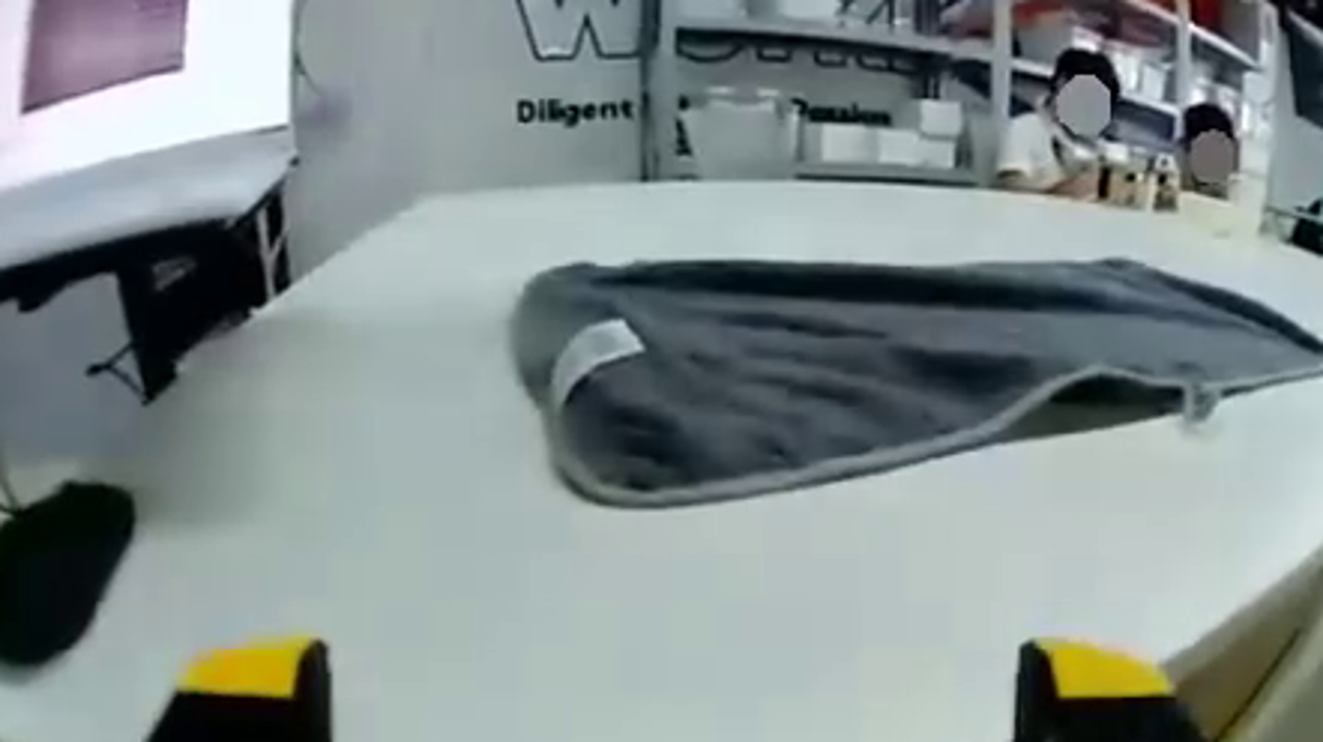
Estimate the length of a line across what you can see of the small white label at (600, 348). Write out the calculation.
Real size ≈ 4.4 cm
Endpoints: (551, 382), (630, 328)
Size in the image = √((630 − 551)² + (382 − 328)²) = 96 px
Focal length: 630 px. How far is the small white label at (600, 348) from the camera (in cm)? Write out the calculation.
Depth = focal length × real size / size in the image = 630 × 4.4 / 96 = 28.9 cm
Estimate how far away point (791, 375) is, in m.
0.309
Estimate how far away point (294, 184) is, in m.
2.306
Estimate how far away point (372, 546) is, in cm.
19.8
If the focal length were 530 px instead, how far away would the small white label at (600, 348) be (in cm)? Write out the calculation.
Depth = focal length × real size / size in the image = 530 × 4.4 / 96 = 24.3 cm
